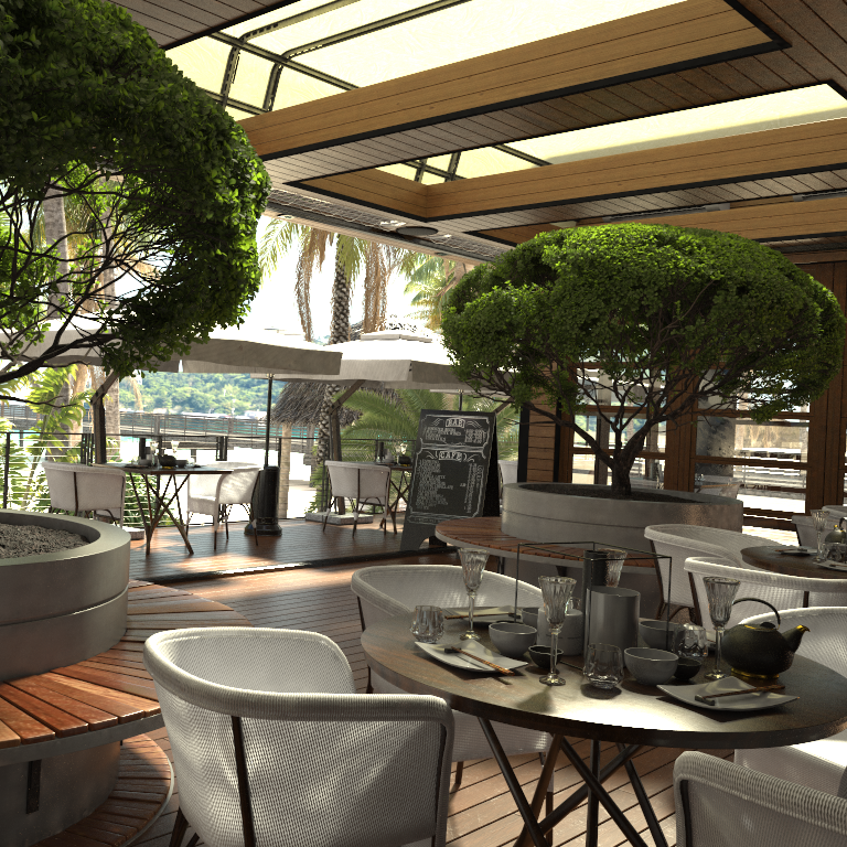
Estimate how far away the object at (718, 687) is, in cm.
209.3
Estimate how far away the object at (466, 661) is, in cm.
229.0
